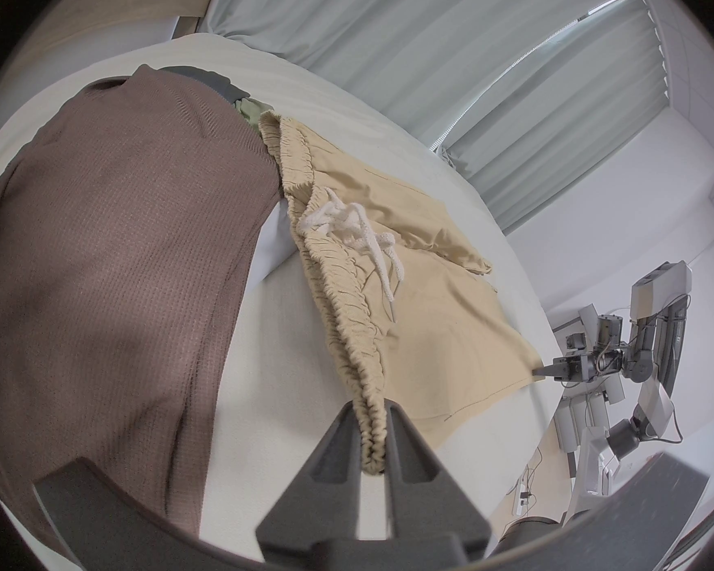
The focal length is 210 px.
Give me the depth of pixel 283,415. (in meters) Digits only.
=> 0.118
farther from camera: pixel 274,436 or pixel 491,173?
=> pixel 491,173
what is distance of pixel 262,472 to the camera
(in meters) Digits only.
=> 0.092
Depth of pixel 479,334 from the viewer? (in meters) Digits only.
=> 0.265
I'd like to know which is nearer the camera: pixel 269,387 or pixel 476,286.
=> pixel 269,387
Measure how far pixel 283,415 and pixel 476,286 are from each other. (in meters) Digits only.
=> 0.347
